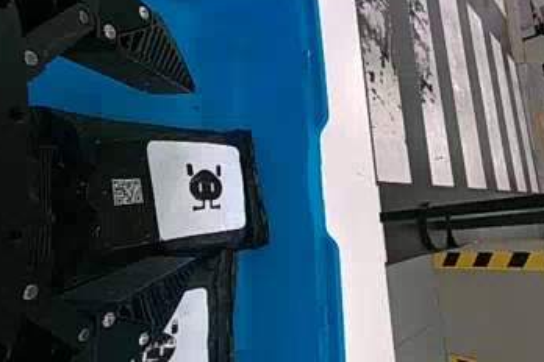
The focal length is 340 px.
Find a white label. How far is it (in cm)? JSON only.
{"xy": [194, 167], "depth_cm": 19.6}
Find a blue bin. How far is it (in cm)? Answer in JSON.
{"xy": [244, 30], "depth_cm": 27.4}
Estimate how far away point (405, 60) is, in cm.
243.2
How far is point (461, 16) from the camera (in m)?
3.73
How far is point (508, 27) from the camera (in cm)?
564.9
